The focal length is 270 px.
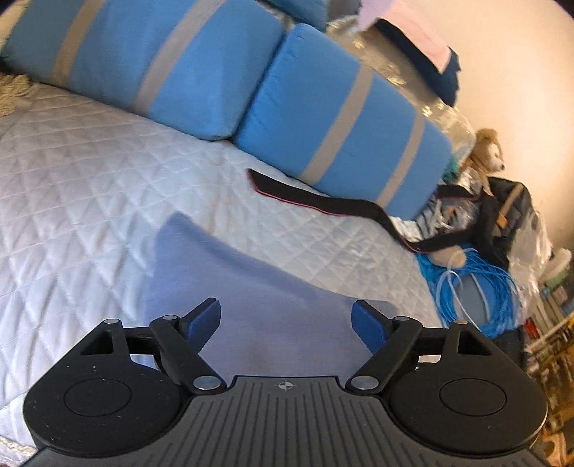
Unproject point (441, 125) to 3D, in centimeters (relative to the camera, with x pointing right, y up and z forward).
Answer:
(52.3, 38.9, 71.7)

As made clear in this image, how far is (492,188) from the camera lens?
1012mm

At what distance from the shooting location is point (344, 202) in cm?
61.2

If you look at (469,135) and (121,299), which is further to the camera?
(469,135)

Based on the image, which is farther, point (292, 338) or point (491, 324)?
point (491, 324)

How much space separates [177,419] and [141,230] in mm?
284

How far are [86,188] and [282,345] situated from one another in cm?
30.6

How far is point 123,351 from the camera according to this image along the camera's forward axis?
0.068m

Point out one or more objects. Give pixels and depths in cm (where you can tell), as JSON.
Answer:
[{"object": "white quilted bedspread", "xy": [90, 180], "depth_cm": 28.1}, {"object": "blue striped bolsters", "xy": [341, 119], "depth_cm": 53.5}, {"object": "black strap", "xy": [316, 201], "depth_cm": 57.6}, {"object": "blue-grey garment", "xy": [273, 287]}]

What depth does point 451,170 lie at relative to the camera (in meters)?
0.728

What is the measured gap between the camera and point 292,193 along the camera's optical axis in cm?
54.3

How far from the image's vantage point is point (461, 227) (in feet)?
2.292

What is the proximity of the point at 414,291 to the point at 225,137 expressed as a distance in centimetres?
55.6

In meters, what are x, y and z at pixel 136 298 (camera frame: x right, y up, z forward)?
(-0.146, -0.055, 0.233)

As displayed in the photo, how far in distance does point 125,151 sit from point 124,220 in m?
0.154

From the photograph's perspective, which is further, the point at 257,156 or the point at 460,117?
the point at 460,117

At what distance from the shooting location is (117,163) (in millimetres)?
328

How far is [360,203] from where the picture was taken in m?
0.626
